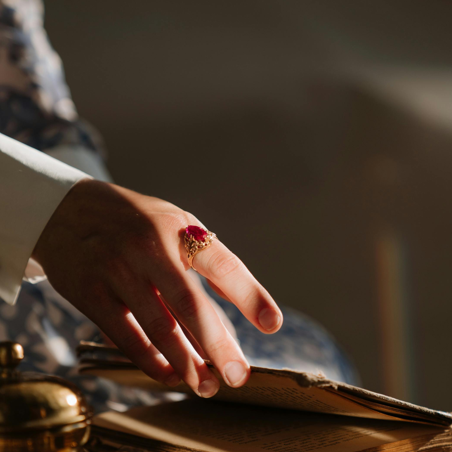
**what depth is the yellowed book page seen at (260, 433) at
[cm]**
Somewhere near 62.6 cm.

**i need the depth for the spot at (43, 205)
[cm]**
It's 70.0 cm away.

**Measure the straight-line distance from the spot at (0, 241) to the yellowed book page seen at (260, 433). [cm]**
Looks like 24.8 cm.

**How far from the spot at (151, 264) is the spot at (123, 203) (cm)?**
I get 5.7 cm.

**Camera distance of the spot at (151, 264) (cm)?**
Close to 63.4 cm.

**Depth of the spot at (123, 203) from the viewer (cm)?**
Looks like 66.6 cm.

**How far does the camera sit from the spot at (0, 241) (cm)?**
I'd say 72.6 cm.

